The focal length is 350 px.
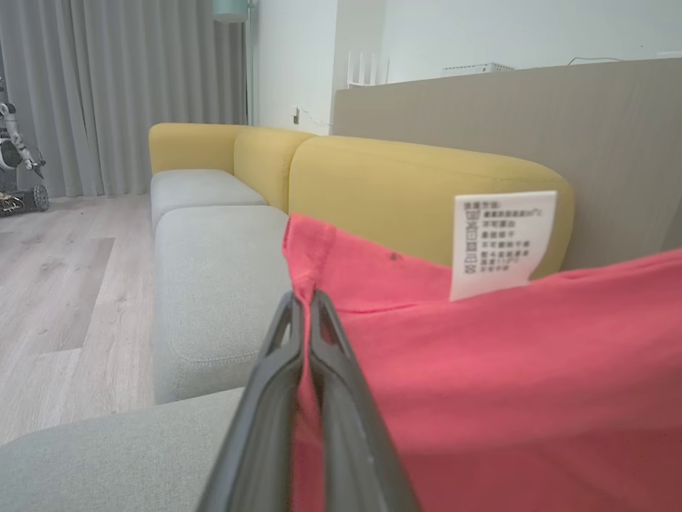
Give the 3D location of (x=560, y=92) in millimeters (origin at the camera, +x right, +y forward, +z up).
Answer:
(514, 871, 384)

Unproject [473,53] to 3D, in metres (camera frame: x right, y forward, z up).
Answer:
(0.504, 1.401, 0.775)

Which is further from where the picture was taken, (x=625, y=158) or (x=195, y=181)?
(x=195, y=181)

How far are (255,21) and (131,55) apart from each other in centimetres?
113.6

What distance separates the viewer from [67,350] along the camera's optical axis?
1034 mm

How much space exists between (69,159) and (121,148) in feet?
1.48

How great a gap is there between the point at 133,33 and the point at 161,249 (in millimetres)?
2899

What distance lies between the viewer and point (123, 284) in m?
1.49

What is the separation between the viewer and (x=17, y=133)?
2.35 meters

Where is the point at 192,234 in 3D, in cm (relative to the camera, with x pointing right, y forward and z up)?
(-50.1, 112.7, 7.4)

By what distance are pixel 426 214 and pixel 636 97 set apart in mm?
462

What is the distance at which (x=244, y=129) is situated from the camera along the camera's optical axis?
103.33 inches

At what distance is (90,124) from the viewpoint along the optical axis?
2902mm

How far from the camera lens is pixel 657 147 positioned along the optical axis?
719 mm

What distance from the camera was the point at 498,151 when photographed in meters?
1.03

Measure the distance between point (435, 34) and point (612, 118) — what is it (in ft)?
3.40

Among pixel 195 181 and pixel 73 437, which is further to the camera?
pixel 195 181

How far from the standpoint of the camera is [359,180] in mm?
1085

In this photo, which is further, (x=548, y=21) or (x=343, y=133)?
(x=343, y=133)

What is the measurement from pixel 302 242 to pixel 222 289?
713 mm

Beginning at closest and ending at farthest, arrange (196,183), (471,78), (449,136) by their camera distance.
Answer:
(471,78) → (449,136) → (196,183)

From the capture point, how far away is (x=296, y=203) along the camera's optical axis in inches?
61.90

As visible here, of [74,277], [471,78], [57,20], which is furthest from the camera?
[57,20]
